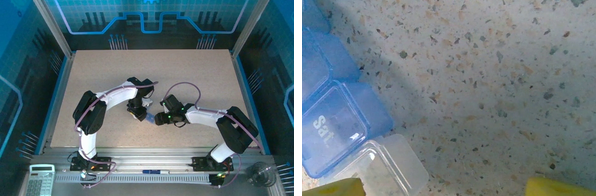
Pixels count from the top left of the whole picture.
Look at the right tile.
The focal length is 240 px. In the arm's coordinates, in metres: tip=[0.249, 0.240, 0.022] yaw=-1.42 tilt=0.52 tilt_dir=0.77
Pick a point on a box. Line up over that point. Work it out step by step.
Box: pixel (315, 104)
Spot straight below the gripper: (453, 177)
Gap right in the image ≈ -0.055 m
Gap up in the image ≈ 0.034 m
Image right, in the arm's axes = (cos(yaw), sin(yaw)) = (cos(-1.42), sin(-1.42)) = (0.150, -0.989)
Image up, in the arm's axes = (-sin(yaw), cos(yaw)) = (0.989, 0.150)
Move = gap right · image right + gap up · image up = -0.055 · (0.150, -0.989) + 0.034 · (0.989, 0.150) = (0.025, 0.059) m
Goal = tip + move = (0.249, 0.240) + (0.025, 0.059) = (0.274, 0.299) m
Length of the move = √(0.025² + 0.059²) = 0.064 m
Lined up already (within 0.02 m)? 0.064 ≥ 0.02, so no
